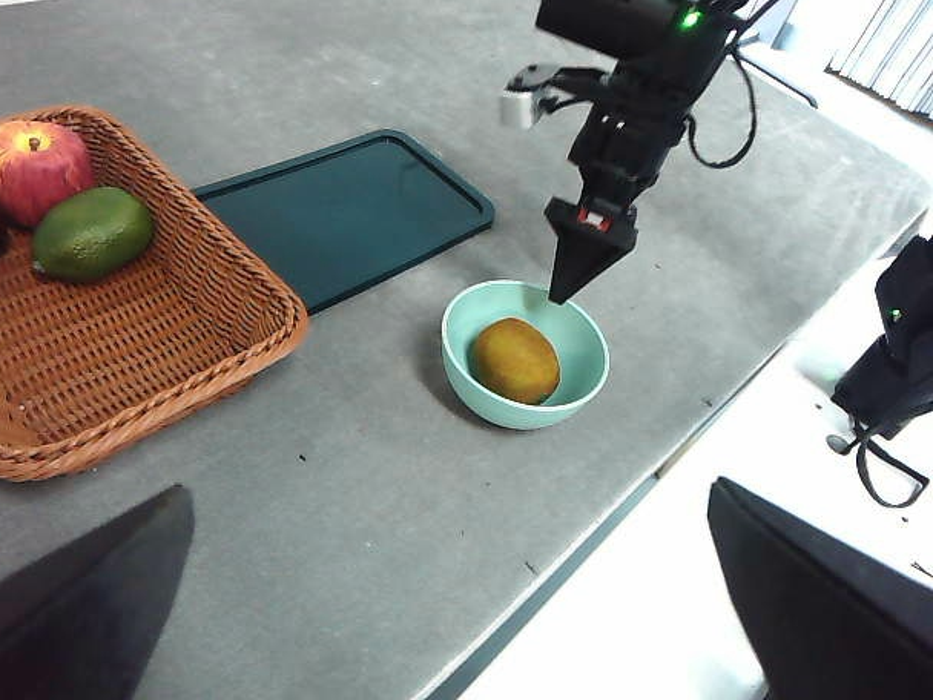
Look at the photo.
Give the distance from the end effector fingertips to the orange-brown fruit. Answer in a sentence. From the end effector fingertips to the orange-brown fruit it is 363 millimeters.
How far apart are the fingertips and the mint-teal bowl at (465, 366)? Answer in a sentence. Right now, the mint-teal bowl is 390 millimeters from the gripper tips.
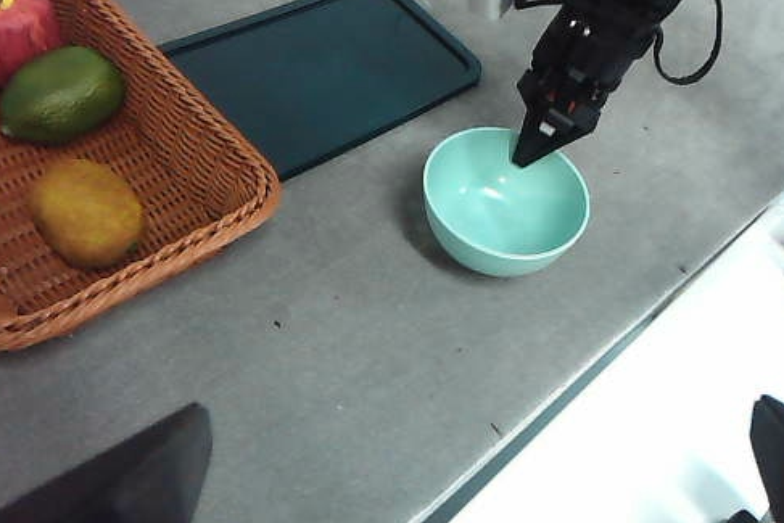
Give the distance from the end effector fingertips to the basket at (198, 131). Answer in a sentence. From the end effector fingertips to the basket it is 423 millimeters.
How far apart are the fingertips and the golden oval fruit? Answer in a sentence. Right now, the golden oval fruit is 390 millimeters from the gripper tips.
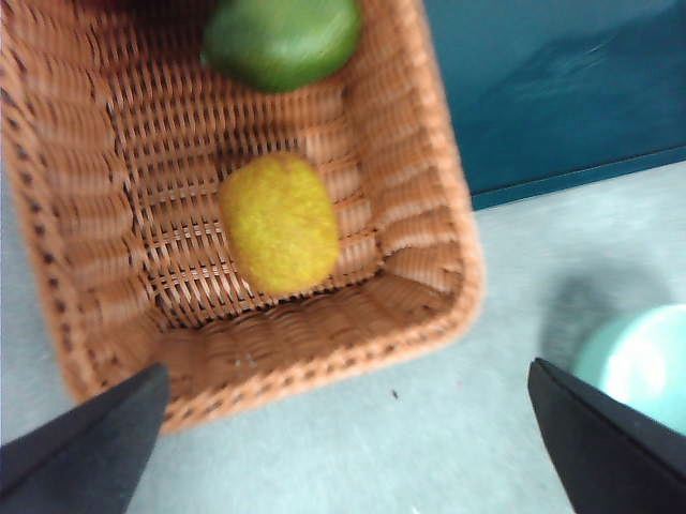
Give the distance from the end effector fingertips to the golden oval fruit. Answer in a sentence. From the end effector fingertips to the golden oval fruit it is 118 millimeters.
How far apart are the fingertips and the wicker basket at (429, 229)? Answer in a sentence. Right now, the wicker basket is 143 millimeters from the gripper tips.
